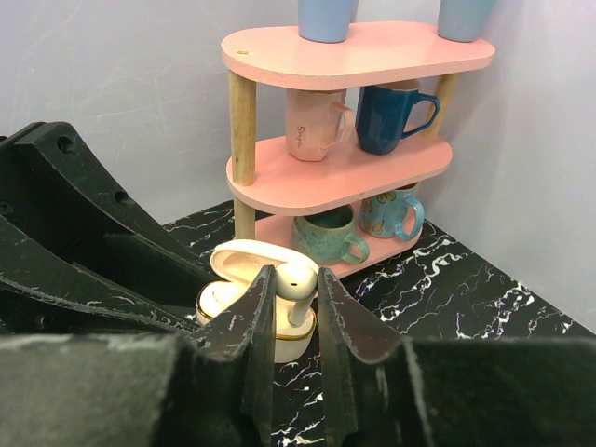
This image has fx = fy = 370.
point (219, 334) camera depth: 8.1 cm
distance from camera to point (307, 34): 44.5 cm
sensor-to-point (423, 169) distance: 56.2 cm
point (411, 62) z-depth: 41.8 cm
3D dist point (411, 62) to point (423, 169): 18.6 cm
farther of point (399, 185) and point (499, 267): point (499, 267)
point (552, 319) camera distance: 61.3 cm
